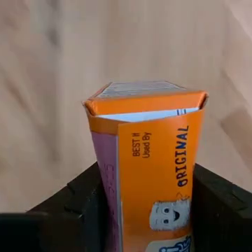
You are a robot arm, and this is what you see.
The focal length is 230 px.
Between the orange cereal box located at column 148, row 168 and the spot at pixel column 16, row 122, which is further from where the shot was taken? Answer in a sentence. The spot at pixel column 16, row 122 is the farther one.
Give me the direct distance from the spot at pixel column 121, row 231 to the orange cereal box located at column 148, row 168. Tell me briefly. 0.9 inches or so.
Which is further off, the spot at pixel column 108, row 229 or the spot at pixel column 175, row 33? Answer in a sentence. The spot at pixel column 175, row 33 is more distant.
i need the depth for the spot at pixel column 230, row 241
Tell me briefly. Roughly 2.4 inches from the viewpoint.
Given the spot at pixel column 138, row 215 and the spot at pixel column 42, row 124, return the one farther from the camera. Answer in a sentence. The spot at pixel column 42, row 124 sits farther back.
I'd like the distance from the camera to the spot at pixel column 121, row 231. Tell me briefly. Approximately 2.9 inches.
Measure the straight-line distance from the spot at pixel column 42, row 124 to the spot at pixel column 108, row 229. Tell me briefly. Roughly 12.1 inches in a straight line.
